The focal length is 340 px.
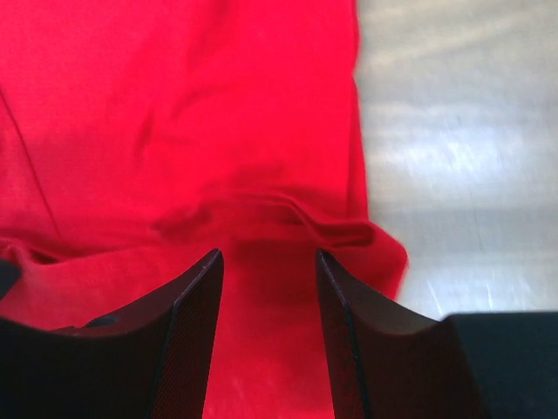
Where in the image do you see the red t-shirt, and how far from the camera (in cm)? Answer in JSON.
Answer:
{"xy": [175, 113], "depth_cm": 17.2}

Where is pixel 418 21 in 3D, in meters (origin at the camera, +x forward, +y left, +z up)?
(0.156, -0.063, 0.087)

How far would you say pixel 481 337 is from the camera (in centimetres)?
3.2

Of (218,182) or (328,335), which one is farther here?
(218,182)

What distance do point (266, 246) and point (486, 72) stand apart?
0.421 feet

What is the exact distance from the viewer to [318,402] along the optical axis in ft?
0.56

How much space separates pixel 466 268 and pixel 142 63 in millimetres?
192

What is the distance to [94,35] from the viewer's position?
0.18m

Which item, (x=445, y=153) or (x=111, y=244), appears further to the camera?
(x=111, y=244)

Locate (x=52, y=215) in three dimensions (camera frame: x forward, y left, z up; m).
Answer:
(0.192, 0.130, -0.002)

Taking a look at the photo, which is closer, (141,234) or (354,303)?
(354,303)

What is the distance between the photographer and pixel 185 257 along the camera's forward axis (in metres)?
0.17

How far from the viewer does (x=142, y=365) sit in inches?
2.54

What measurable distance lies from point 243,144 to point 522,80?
130 mm

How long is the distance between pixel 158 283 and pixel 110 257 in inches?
1.19

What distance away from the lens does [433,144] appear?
16.1cm

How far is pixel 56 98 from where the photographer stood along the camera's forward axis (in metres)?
0.19

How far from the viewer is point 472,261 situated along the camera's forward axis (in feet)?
0.54
